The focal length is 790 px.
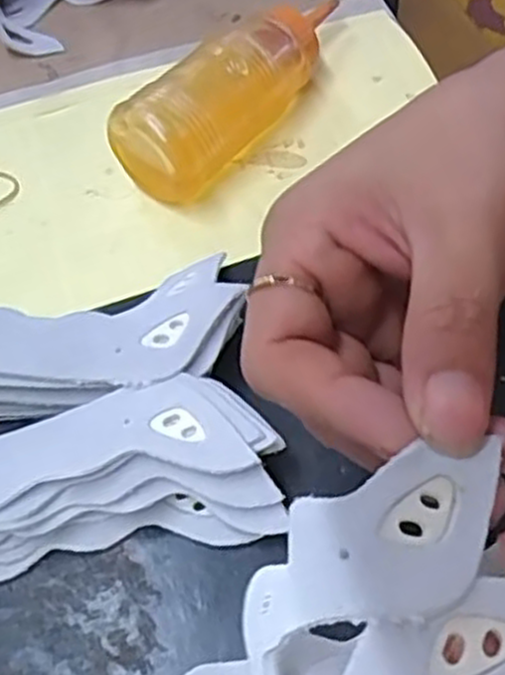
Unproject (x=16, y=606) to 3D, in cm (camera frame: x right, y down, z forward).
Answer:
(-7.5, 8.5, 26.8)

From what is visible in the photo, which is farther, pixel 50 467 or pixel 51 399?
pixel 51 399

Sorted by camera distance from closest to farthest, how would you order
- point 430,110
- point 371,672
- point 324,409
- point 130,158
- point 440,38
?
point 371,672 < point 324,409 < point 430,110 < point 130,158 < point 440,38

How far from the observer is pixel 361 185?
0.624ft

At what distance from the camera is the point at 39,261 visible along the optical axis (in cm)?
36.2

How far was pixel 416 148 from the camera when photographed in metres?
0.19

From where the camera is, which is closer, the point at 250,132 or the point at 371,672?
the point at 371,672

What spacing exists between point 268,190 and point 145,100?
0.231 ft

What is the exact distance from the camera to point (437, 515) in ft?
0.51

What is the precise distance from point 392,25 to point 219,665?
339 mm

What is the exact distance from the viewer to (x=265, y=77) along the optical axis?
37.2cm

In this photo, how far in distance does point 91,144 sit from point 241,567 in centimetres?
22.4

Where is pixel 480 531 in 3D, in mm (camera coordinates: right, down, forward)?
(45, 37, 155)

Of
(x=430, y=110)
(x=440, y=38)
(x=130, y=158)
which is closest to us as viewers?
(x=430, y=110)

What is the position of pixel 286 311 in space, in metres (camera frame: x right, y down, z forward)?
(0.008, -0.006, 0.184)

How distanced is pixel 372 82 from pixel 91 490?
25.5cm

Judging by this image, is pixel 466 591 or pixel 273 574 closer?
pixel 466 591

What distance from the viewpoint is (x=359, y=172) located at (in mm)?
193

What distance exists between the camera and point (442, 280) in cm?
17.3

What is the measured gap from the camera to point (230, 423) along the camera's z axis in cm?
25.7

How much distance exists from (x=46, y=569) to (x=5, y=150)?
217 mm

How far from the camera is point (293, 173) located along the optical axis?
1.236ft

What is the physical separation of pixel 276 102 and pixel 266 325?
0.22m
